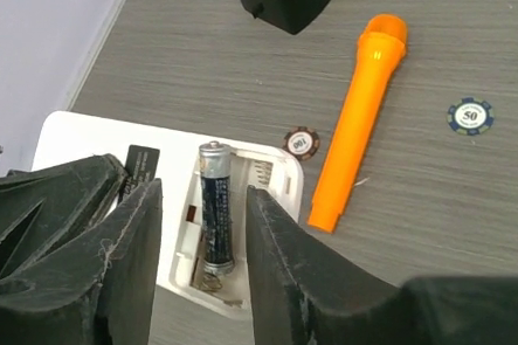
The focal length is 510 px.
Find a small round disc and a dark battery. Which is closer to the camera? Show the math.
Small round disc: pixel (469, 114), depth ~ 48.3 cm
Dark battery: pixel (214, 152), depth ~ 15.6 cm
Compare the depths: 15.6 < 48.3
Closer to the camera: dark battery
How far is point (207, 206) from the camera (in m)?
0.158
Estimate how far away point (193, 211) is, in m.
0.167
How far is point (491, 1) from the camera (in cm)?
52.6
